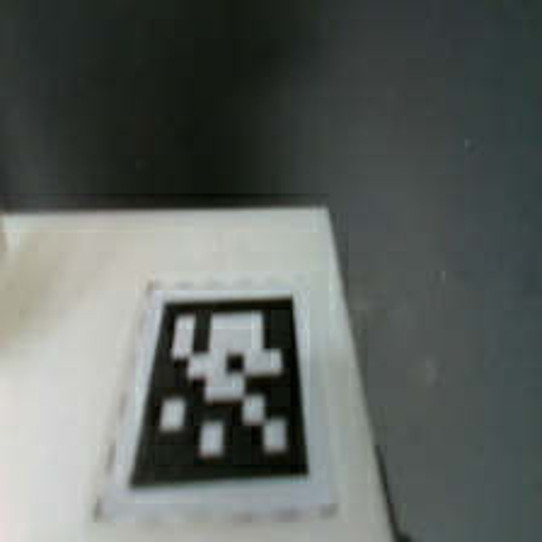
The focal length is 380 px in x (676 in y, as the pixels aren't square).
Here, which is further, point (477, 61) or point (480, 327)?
point (480, 327)

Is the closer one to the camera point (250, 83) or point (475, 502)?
point (250, 83)

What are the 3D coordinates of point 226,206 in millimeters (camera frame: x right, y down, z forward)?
(-16, -11, 125)

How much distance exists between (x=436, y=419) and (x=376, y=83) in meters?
0.09

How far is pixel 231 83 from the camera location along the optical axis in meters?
0.11

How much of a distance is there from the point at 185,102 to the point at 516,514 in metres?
0.17

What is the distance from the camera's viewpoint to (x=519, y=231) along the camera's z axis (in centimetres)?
13.0

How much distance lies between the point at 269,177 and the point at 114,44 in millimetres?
50

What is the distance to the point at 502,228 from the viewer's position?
0.425ft

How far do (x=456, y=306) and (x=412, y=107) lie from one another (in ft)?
0.16

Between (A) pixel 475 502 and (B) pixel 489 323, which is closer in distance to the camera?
(B) pixel 489 323

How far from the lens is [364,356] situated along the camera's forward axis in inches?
5.69

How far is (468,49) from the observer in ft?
0.36

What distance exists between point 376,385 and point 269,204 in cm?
6.1

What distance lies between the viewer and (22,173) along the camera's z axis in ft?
0.39

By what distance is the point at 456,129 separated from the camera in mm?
119

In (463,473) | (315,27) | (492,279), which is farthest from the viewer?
(463,473)

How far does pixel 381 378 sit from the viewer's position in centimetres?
14.8

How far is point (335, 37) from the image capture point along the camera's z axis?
109 mm

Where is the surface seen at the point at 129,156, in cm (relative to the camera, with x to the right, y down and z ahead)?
(-4.5, -1.9, 11.9)

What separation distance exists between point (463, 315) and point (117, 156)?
0.12 m

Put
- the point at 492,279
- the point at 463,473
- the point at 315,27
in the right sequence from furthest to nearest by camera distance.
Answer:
the point at 463,473
the point at 492,279
the point at 315,27

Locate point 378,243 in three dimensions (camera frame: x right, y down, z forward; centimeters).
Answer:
(3.5, -0.5, 13.0)
